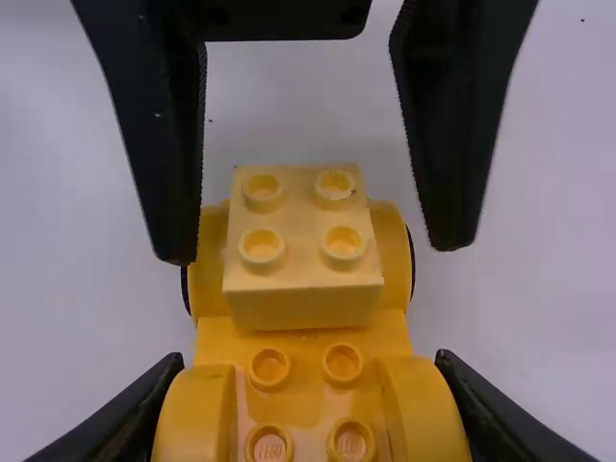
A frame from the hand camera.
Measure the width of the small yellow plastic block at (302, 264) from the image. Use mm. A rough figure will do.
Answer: About 32 mm.
